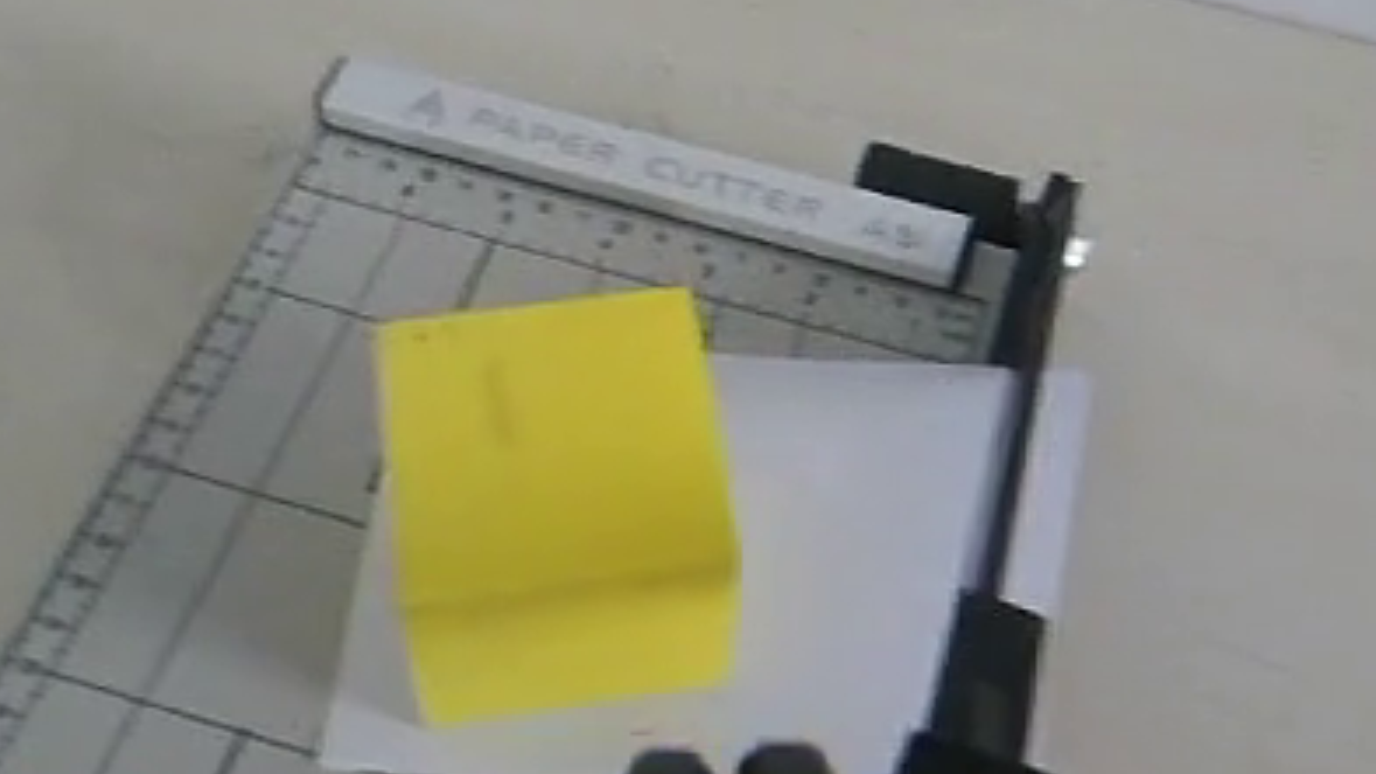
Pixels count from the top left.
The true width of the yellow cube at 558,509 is 5.9 centimeters.
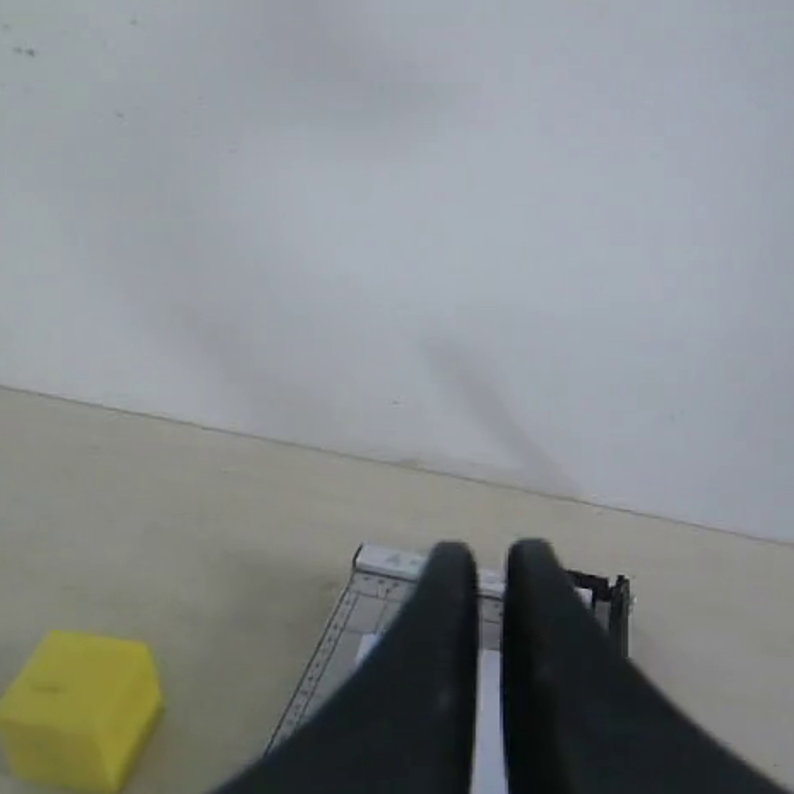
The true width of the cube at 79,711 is 8.2 centimeters.
